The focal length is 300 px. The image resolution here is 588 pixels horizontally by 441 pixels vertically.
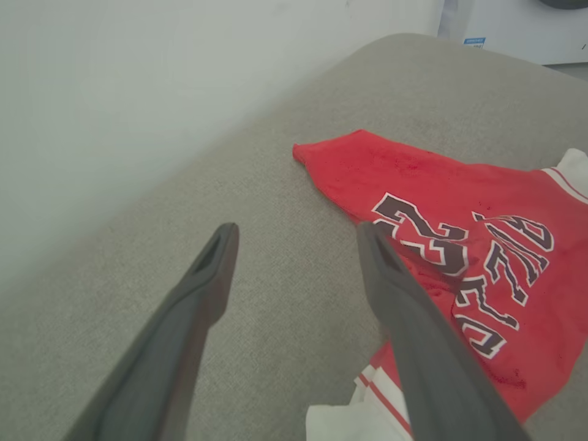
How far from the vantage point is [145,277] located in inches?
12.08

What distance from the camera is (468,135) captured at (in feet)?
1.214

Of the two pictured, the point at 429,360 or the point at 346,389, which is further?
the point at 346,389

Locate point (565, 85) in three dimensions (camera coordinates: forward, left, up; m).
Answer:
(0.407, -0.404, 0.201)

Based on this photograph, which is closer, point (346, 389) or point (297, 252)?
point (346, 389)

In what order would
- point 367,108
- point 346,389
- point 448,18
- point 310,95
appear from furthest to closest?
point 448,18 > point 310,95 > point 367,108 > point 346,389

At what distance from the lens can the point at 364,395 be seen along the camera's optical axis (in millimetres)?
221

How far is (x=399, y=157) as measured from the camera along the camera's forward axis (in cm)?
31.1

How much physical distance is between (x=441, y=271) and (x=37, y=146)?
0.506 metres

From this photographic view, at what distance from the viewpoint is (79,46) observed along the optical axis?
37.4 cm

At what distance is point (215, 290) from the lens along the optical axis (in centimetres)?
8.3

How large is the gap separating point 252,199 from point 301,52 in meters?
0.444

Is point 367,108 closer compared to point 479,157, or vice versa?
point 479,157

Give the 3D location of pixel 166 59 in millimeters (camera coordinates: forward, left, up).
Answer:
(454, 196, 247)

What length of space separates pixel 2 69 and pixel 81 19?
0.106 m

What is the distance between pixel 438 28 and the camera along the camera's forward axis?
3.292 feet

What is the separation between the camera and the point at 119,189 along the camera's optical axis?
510 mm

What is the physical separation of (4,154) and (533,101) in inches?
28.15

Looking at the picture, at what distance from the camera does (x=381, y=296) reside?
0.270 ft

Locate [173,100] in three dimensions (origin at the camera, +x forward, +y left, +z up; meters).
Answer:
(0.496, 0.200, 0.199)

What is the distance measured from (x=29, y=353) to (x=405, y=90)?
552 mm

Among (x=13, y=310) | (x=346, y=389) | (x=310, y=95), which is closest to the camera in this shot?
(x=346, y=389)

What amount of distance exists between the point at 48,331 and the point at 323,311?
262mm
